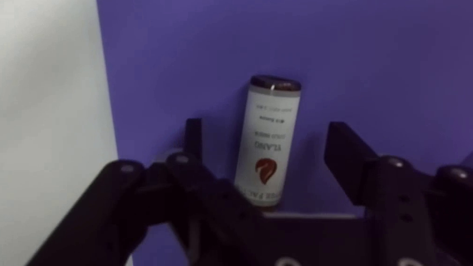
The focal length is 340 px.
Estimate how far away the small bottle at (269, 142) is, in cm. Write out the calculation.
Actual size ≈ 2.3 cm
Opposite edges: (241, 137), (290, 146)
Size in the image = √((290 − 241)² + (146 − 137)²) = 50 px
Distance = focal length × actual size / size in the image = 340 × 2.3 / 50 = 15.6 cm
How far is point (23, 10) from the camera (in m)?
0.158
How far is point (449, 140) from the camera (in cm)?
19.1
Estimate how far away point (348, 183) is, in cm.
14.1
